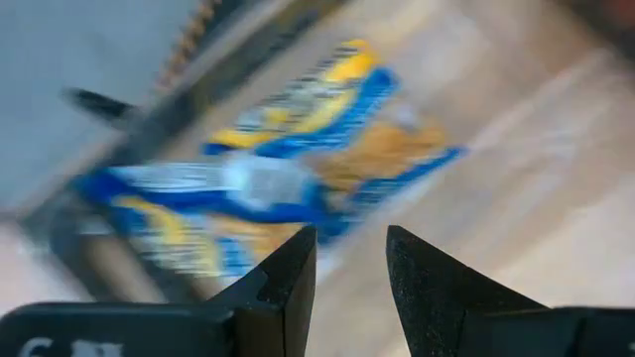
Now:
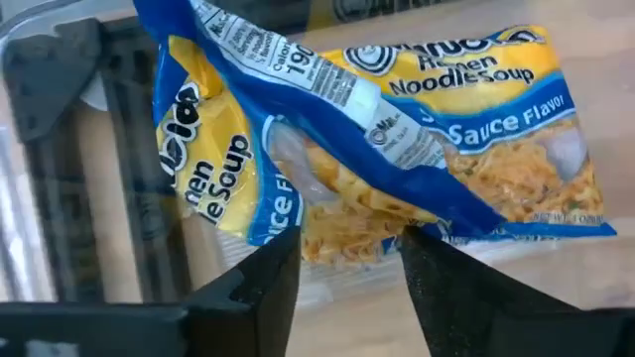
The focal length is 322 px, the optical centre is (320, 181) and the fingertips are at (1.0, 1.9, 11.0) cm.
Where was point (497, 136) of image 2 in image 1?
[354, 128]
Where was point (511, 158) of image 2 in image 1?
[373, 137]
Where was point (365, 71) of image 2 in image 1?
[251, 132]
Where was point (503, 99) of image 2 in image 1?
[346, 104]
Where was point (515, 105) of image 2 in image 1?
[355, 104]
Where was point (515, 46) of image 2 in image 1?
[341, 64]
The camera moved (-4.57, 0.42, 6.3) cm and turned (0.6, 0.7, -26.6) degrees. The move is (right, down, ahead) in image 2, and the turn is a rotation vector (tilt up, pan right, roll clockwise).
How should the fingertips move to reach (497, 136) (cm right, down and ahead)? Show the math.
Same point in image 1: (354, 128)
Lens distortion: small
With the camera's turn undone = (354, 128) rotated by (-0.6, -0.7, 26.6) degrees = (369, 151)
Shift in x = 369 − 497 = -128 px
Pixels from centre = 369 − 320 = 49 px
Depth = (focal length × move right − pixels from centre × move ahead) ÷ shift = (322 × (-4.57) − 49 × 6.3) ÷ (-128) = (-1471.54 − 308.7) ÷ (-128) = -1780.24 ÷ (-128) = 13.9 cm
Right of the camera = (x − centre x) × depth ÷ focal length = (497 − 320) × 13.9 ÷ 322 = 7.6 cm
Down from the camera = (y − centre y) × depth ÷ focal length = (136 − 181) × 13.9 ÷ 322 = -1.9 cm
From the fingertips = (right, down, depth) − fingertips = (7.6, -1.9, 13.9) − (1.0, 1.9, 11.0) = (6.6, -3.8, 2.9) cm
Between the fingers? no
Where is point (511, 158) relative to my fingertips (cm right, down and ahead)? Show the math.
Same point in image 1: (373, 137)
Lens distortion: small
With the camera's turn undone = (373, 137) rotated by (-0.6, -0.7, 26.6) degrees = (382, 168)
Shift in x = 382 − 511 = -129 px
Pixels from centre = 382 − 320 = 62 px
Depth = (focal length × move right − pixels from centre × move ahead) ÷ shift = (322 × (-4.57) − 62 × 6.3) ÷ (-129) = (-1471.54 − 390.6) ÷ (-129) = -1862.14 ÷ (-129) = 14.4 cm
Right of the camera = (x − centre x) × depth ÷ focal length = (511 − 320) × 14.4 ÷ 322 = 8.5 cm
Down from the camera = (y − centre y) × depth ÷ focal length = (158 − 181) × 14.4 ÷ 322 = -1.0 cm
From the fingertips = (right, down, depth) − fingertips = (8.5, -1.0, 14.4) − (1.0, 1.9, 11.0) = (7.5, -2.9, 3.4) cm
Between the fingers? no
